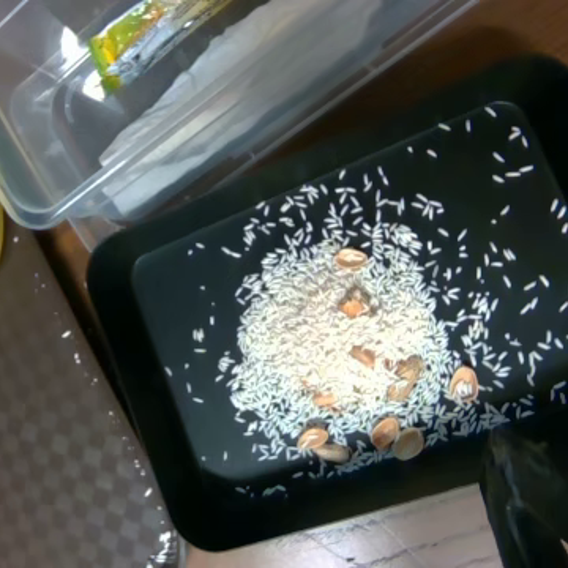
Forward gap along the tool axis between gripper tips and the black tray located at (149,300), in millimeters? 221mm.
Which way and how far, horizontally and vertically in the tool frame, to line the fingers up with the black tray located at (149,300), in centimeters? Left: 4.8cm; down: 7.6cm.
